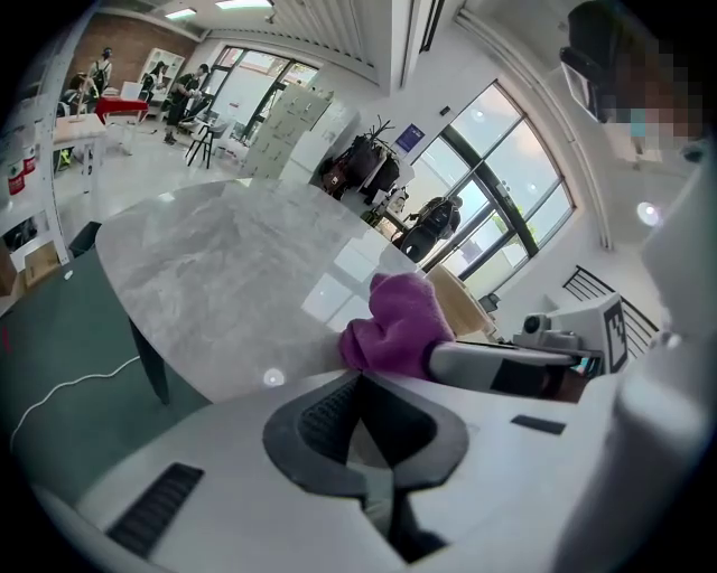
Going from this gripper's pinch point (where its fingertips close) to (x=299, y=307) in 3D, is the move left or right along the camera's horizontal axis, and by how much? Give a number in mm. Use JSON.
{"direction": "left", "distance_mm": 65}

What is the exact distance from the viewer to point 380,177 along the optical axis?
2.444 meters

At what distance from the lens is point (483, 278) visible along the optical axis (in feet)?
11.848

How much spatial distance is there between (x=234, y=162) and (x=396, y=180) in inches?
124.45

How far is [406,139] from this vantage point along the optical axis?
231.6cm

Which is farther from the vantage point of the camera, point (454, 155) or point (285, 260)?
point (454, 155)

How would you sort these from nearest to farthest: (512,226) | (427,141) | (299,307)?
(299,307) → (427,141) → (512,226)

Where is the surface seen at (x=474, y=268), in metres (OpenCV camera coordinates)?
(2.727, -0.428, 3.517)

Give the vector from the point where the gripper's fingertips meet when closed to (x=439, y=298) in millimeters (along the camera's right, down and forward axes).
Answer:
(202, -22, 301)

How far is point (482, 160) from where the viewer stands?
2.430 meters

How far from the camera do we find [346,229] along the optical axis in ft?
1.352

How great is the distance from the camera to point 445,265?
144.36 inches

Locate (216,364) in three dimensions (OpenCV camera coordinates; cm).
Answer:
(-10.1, 5.6, 9.4)

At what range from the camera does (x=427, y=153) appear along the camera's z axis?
2630 mm

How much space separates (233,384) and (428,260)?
3995 mm

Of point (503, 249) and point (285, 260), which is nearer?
point (285, 260)

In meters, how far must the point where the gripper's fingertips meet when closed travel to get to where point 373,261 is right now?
0.288

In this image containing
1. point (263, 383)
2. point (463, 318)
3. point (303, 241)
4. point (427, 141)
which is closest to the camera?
point (263, 383)

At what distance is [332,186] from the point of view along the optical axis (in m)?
2.130

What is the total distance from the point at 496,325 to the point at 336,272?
508.0 centimetres

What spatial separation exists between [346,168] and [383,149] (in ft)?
2.786

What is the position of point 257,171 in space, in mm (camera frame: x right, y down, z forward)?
(-1797, -2043, 2415)

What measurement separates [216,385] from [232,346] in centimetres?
3.1

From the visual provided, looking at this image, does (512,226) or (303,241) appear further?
(512,226)

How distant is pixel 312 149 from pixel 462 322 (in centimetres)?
295.8

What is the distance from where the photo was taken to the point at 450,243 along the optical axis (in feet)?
11.130
